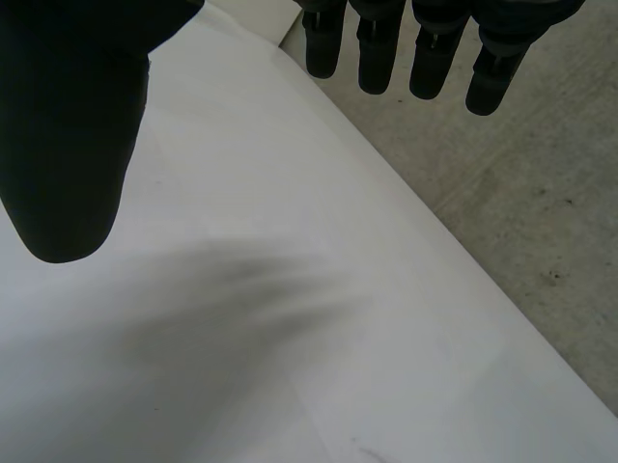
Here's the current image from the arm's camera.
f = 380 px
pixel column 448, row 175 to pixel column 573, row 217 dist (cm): 20.6
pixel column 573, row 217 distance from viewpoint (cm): 59.1
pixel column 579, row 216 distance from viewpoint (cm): 58.6
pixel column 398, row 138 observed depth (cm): 75.2
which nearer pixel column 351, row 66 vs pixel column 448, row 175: pixel column 448, row 175
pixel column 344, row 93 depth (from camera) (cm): 82.5
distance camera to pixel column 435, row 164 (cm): 71.2
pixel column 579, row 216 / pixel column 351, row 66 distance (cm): 52.0
